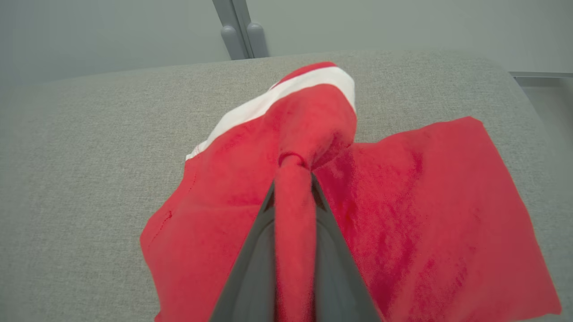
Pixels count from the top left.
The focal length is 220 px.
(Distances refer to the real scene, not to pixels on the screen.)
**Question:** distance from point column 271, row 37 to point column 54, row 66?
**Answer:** 63.7 centimeters

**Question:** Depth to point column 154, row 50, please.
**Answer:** 56.6 centimeters

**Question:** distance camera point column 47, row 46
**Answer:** 54.1 centimeters

